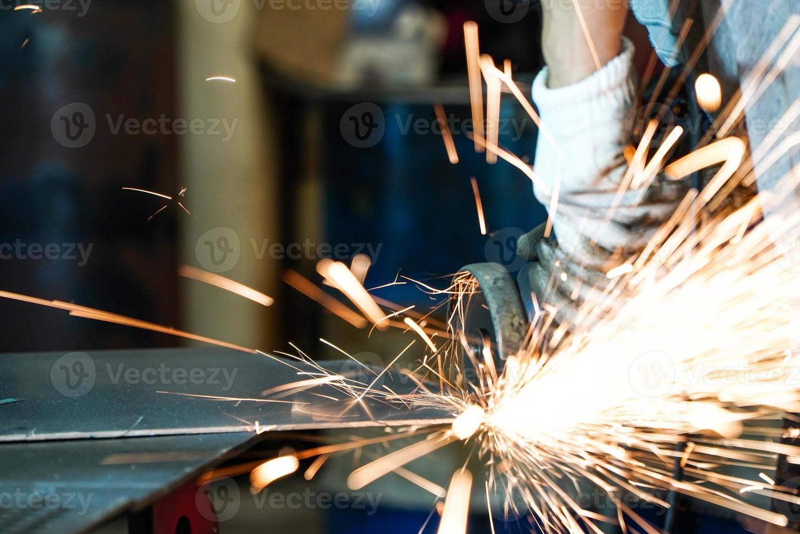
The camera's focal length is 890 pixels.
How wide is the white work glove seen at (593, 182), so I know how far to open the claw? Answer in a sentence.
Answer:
The real width of the white work glove seen at (593, 182) is roughly 11.4 centimetres.
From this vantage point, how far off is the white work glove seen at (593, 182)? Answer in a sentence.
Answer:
The white work glove seen at (593, 182) lies at roughly 66.5 centimetres from the camera.
